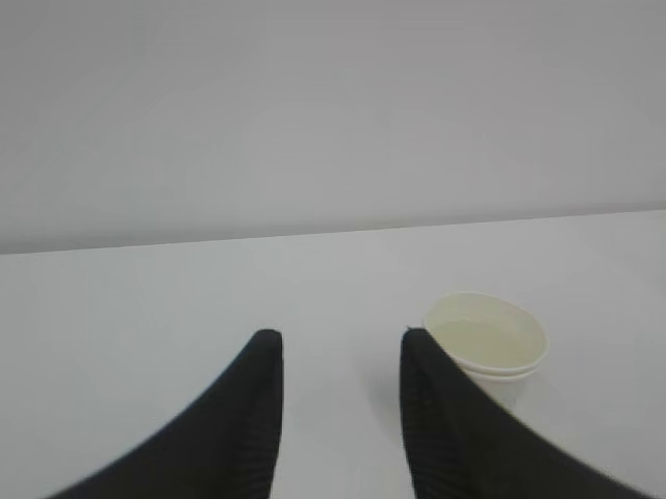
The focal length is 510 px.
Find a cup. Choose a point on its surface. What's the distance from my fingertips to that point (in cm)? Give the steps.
Where the fingertips would meet: pixel (342, 367), depth ≈ 12.0 cm
Cup: pixel (488, 344), depth ≈ 31.5 cm
Forward = object depth − fingertip depth = 31.5 − 12.0 = 19.5 cm
Right of the fingertips ≈ 9.3 cm
Down from the fingertips ≈ 3.7 cm
Straight-line distance = √(forward² + right² + down²) = √(19.5² + 9.3² + 3.7²) = 21.9 cm
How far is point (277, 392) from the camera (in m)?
0.110
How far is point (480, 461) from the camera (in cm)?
6.8
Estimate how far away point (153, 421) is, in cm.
32.4
